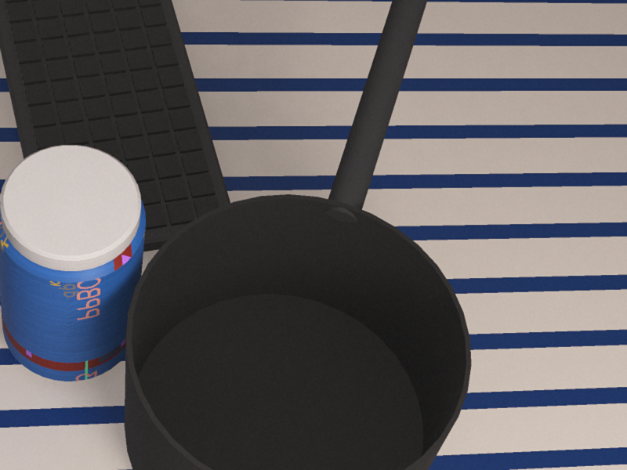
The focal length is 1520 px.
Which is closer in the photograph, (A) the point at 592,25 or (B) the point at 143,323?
(B) the point at 143,323

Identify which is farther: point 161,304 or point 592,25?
point 592,25

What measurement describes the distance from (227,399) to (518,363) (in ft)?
0.653

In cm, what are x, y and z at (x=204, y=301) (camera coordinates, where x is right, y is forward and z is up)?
(-7.1, 99.2, -4.3)

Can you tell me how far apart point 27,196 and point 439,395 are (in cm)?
28.1

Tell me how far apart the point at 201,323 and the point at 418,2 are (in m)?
0.253

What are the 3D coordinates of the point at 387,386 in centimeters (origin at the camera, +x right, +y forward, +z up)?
(4.8, 98.8, -9.9)

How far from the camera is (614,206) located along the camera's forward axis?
109.7 centimetres

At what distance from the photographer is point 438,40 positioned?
1158mm

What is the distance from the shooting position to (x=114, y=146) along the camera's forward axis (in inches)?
41.09

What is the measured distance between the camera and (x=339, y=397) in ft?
3.210

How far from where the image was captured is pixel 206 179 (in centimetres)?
103.9

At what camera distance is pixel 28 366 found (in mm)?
953

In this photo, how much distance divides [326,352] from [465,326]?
134 mm

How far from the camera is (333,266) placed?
977 millimetres

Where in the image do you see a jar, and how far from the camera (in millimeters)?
[69,260], 840 millimeters

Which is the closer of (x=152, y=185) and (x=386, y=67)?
(x=386, y=67)

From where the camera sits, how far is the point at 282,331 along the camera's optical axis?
99.9 cm
